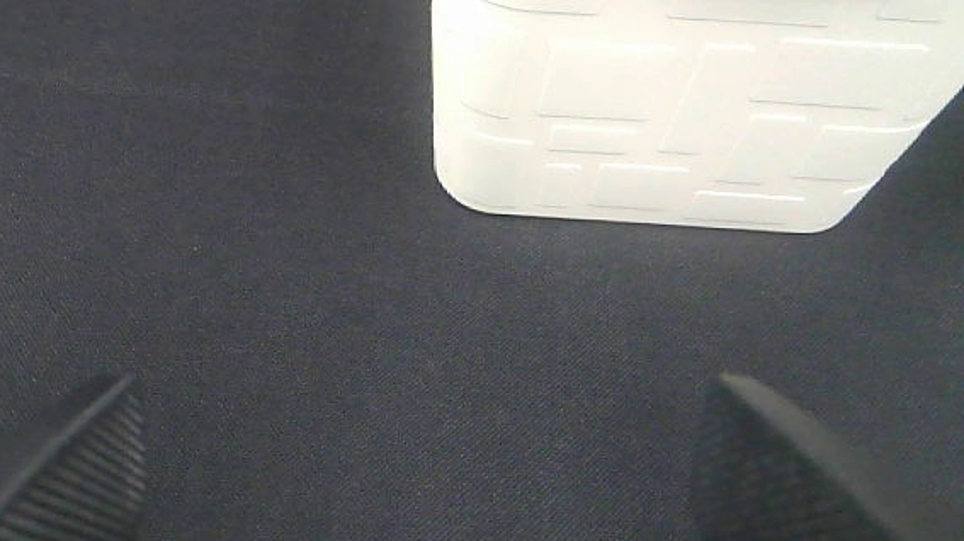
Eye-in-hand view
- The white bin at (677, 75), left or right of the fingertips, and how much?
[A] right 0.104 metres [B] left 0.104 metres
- [A] right 0.104 metres
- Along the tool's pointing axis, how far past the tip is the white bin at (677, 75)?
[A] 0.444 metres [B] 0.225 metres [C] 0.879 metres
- [B] 0.225 metres
